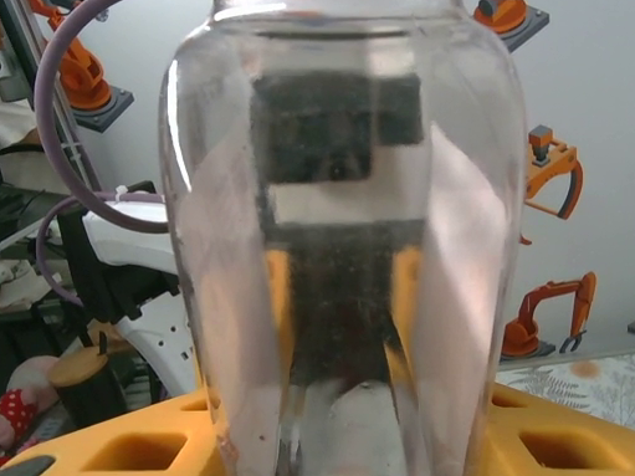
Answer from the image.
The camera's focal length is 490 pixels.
depth from camera for the spot at [554, 354]
Report lengths in centimeters. Round it. 83 centimeters
what depth is the spot at [493, 450] at
Report lengths in centimeters. Round it. 7 centimeters
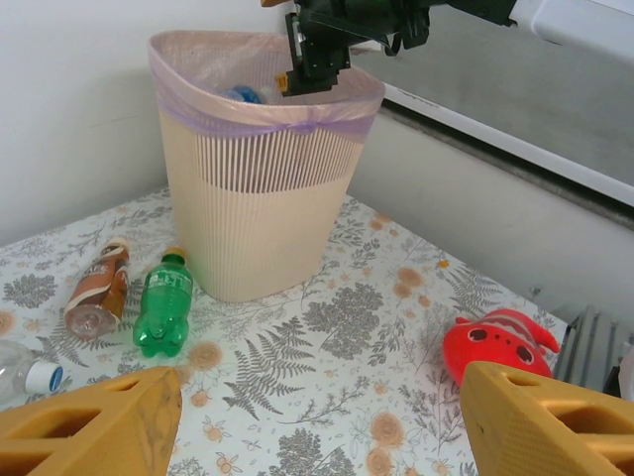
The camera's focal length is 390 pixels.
depth from camera for the spot at [51, 441]
Report lengths in centimeters. Round it. 6 centimeters
what depth is the spot at [478, 249] at
Report lengths in centimeters. Round it. 86 centimeters
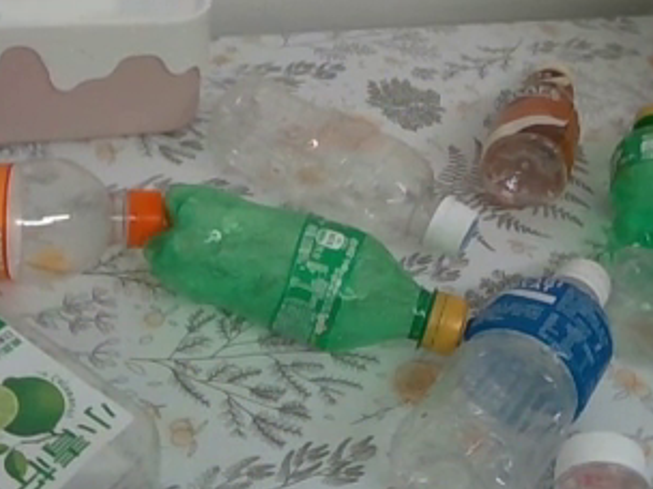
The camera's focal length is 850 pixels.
depth from camera for the spot at [596, 423]
Report lengths in centimeters. Round it. 44 centimeters
what depth is the spot at [497, 80] at
Report lengths in centimeters. Round it. 65 centimeters
